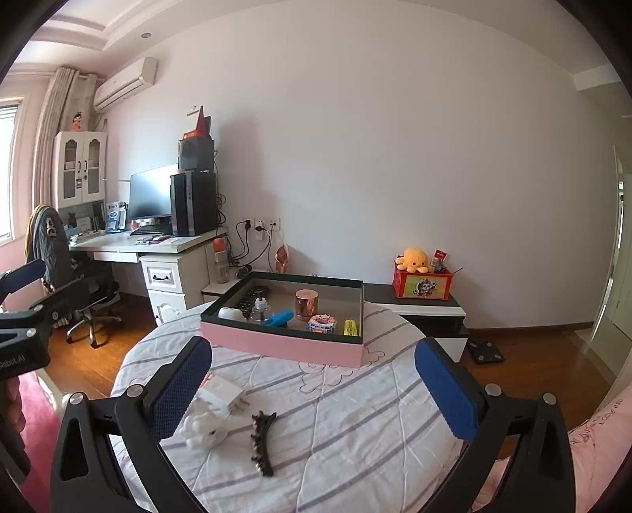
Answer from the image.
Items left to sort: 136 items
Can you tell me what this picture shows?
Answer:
A wide-angle view of a bedroom where black gripper jaws with blue pads reach over a white striped cover holding a pink-sided box of small items, with a computer desk and chair in the background.
When you look at this photo, can you tell me which of the two, the surface at (x=153, y=289) or the point at (x=205, y=432), is positioned farther away from the camera that took it?
Answer:
surface at (x=153, y=289)
Depth estimate for the surface at (x=456, y=298), please. Give it in inches. Leave out the unit.
Answer:
58.1
If you measured from the camera, would the point at (x=220, y=397) or the pink box at (x=284, y=343) be closer?
Answer:
point at (x=220, y=397)
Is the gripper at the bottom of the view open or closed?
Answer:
Open
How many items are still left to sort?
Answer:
136 items
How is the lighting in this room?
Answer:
Bright and fairly even
Length of the straight line joining the pink box at (x=284, y=343) and the point at (x=205, y=432), in inches? Leave out the unit.
Answer:
7.6
